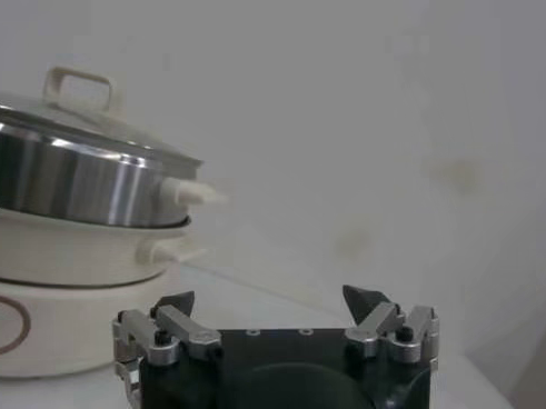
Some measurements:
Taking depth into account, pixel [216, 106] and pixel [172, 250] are 49.9 centimetres apart.
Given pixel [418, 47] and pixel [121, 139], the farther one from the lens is pixel [418, 47].
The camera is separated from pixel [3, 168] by 25.9 centimetres.
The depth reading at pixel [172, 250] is 33.8 centimetres.
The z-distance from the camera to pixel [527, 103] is 70.1 centimetres.
